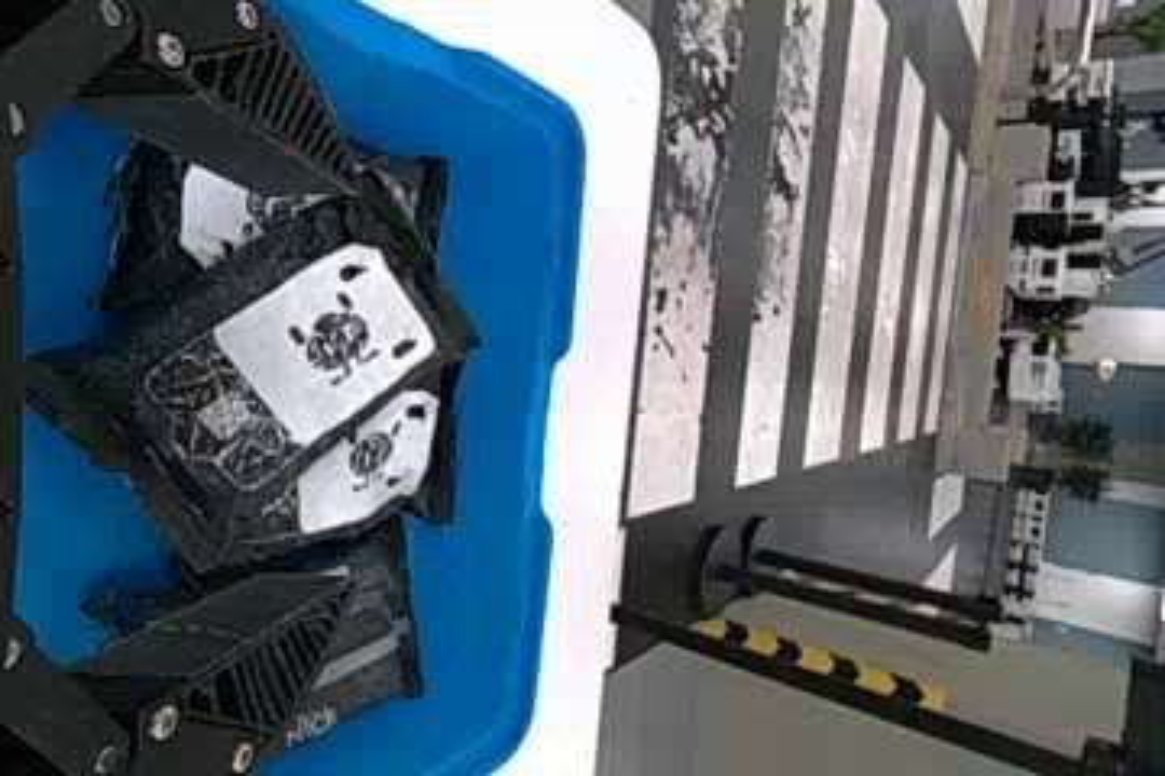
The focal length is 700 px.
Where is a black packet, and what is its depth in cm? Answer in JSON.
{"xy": [153, 396], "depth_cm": 22.4}
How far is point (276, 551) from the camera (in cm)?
28.3
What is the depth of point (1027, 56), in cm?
635.7
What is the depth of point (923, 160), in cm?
447.0
